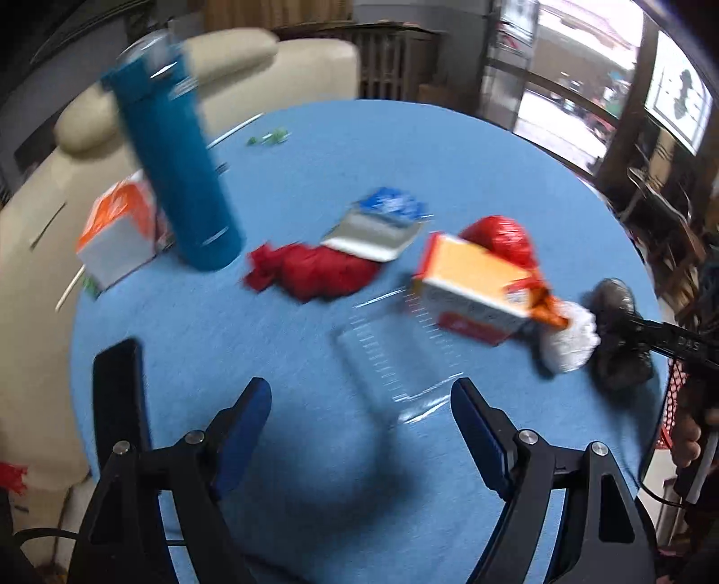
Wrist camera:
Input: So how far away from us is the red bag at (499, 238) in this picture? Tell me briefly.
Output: Looks like 18.4 cm.
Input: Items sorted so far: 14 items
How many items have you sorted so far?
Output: I have sorted 14 items so far.
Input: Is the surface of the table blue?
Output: Yes, it's blue.
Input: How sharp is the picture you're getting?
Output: Somewhat blurry, as if from motion.
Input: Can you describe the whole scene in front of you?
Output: I'm looking down at a round table with a blue cover, scattered with boxes, a bottle, a clear plastic tray and some crumpled items. A cream padded seat is on the left, and a doorway to a bright outdoor area is at the upper right. Dark gripper fingers reach in from the bottom of the view.
